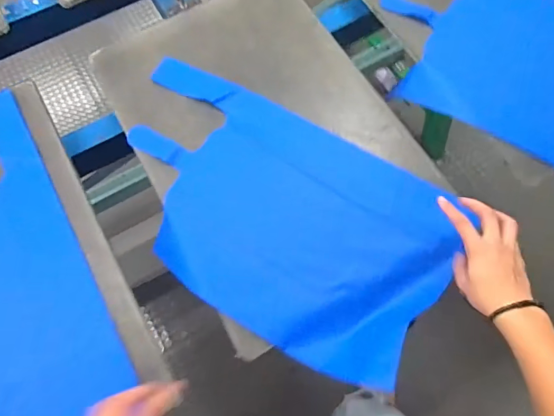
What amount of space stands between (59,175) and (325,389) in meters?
0.77

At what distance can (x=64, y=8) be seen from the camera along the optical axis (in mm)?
819

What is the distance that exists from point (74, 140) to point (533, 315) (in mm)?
746

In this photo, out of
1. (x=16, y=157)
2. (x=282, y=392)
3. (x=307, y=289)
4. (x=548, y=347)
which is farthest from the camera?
(x=282, y=392)

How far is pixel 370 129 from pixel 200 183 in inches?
11.72

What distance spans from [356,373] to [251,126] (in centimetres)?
41.1

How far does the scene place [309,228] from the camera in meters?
0.65

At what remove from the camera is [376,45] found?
56.87 inches

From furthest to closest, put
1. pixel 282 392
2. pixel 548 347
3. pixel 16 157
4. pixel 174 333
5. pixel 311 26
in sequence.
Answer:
pixel 174 333 > pixel 282 392 > pixel 311 26 > pixel 16 157 > pixel 548 347

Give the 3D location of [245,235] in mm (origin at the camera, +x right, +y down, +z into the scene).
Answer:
(-51, 44, 661)

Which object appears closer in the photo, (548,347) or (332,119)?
(548,347)

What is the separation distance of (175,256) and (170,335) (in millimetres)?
864

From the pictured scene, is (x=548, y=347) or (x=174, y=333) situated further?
(x=174, y=333)

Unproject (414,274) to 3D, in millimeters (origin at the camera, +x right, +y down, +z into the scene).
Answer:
(198, 96, 592)

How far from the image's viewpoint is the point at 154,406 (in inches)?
17.11

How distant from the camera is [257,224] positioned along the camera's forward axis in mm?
664

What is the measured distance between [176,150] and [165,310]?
0.94 metres

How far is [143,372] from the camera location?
1.818 feet

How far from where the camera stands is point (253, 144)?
68.8 centimetres

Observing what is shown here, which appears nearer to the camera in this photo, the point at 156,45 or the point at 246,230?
the point at 246,230

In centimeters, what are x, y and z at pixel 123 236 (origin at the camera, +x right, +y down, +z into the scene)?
(-55.2, 10.4, 149.0)

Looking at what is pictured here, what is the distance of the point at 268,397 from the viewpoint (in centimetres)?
102.4

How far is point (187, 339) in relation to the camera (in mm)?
1402
